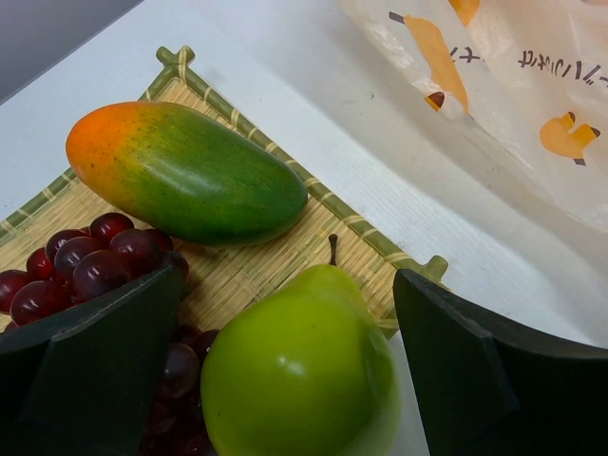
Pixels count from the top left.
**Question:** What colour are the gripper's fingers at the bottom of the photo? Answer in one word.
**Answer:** Black

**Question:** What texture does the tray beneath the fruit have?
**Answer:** Woven, like bamboo strips

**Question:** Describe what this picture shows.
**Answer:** A gripper with two dark fingers is over a pear-like green fruit, with a green and orange fruit and dark red grapes on a woven tray and a printed plastic-looking sheet or bag nearby on a white surface.

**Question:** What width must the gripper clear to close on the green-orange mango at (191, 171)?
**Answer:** 58 millimetres

